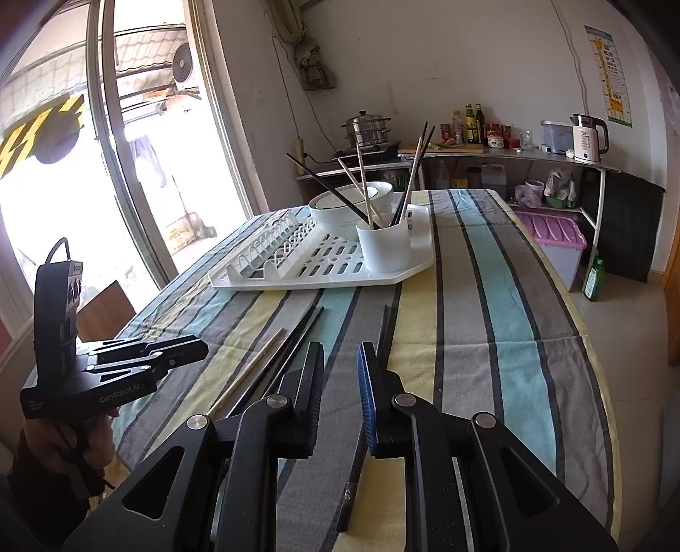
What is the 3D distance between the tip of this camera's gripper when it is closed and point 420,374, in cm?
9.3

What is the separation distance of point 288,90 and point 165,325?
56.12 inches

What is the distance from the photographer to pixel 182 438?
2.19 inches

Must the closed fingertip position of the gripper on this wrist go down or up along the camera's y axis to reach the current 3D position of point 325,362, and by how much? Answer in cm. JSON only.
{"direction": "down", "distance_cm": 3.2}

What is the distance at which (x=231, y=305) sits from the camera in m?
0.344

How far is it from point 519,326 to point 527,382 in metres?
0.062

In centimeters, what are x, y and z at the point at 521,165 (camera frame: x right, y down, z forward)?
(101.3, -65.9, 106.7)

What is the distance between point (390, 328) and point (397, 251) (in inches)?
3.65

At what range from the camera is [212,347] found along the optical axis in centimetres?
27.6

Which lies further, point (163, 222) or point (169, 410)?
point (163, 222)

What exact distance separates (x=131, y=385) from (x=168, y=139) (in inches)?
112.65

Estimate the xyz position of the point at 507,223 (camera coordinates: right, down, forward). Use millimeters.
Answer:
(278, -101, 357)

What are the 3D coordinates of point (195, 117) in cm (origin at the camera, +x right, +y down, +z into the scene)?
(-138.3, -163.8, 188.3)

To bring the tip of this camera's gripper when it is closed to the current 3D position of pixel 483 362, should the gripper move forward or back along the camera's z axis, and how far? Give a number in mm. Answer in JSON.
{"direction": "forward", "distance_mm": 50}

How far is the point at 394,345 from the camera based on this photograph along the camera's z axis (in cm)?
22.1

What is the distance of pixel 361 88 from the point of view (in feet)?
3.986

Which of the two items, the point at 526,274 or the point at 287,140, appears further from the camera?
the point at 287,140

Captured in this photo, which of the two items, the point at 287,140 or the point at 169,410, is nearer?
the point at 169,410

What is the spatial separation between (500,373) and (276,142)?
1372 millimetres

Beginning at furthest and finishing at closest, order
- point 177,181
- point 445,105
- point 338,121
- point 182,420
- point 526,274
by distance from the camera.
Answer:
point 177,181 → point 338,121 → point 445,105 → point 526,274 → point 182,420

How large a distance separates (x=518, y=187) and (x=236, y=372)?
147.3cm

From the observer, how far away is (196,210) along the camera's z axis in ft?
8.578

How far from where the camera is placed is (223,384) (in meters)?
0.224

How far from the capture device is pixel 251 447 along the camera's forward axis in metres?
0.056

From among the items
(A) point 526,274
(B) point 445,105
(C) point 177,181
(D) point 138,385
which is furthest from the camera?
(C) point 177,181

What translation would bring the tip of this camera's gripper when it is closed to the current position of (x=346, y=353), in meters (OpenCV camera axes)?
(0.006, 0.024, 0.099)

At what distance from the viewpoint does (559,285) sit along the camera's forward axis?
21.6 cm
